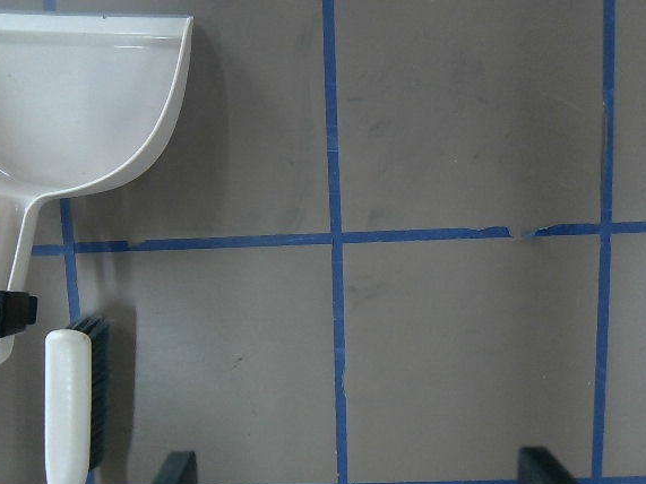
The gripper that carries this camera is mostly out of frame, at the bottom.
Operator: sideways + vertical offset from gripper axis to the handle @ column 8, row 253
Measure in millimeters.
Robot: left 258 millimeters, up 48 millimeters
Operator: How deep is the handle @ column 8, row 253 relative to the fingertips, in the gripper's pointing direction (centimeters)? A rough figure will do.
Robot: around 26 centimeters
